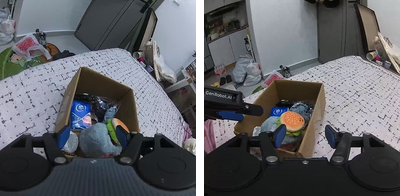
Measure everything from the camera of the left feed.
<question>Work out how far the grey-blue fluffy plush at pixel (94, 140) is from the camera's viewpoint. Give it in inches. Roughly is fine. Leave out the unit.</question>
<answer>7</answer>
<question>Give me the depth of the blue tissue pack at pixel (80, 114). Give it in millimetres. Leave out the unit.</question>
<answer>253</answer>
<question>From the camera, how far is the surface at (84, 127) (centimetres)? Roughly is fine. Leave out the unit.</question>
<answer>24</answer>
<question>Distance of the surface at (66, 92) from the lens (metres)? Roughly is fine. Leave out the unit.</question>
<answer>0.27</answer>
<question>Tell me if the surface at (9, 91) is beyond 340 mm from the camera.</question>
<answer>Nope</answer>
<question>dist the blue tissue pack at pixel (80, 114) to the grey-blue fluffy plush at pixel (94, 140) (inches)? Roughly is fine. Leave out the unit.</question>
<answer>3</answer>
